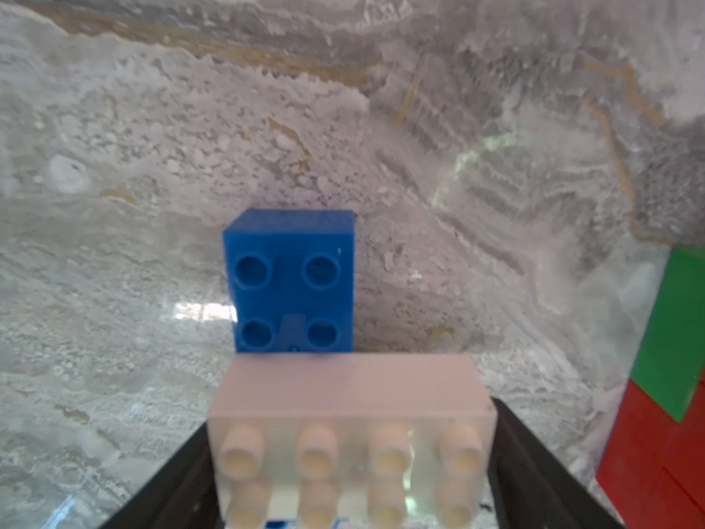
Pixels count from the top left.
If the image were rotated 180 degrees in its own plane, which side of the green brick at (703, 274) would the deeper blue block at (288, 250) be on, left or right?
right
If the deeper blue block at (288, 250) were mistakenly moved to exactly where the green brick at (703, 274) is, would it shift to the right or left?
right
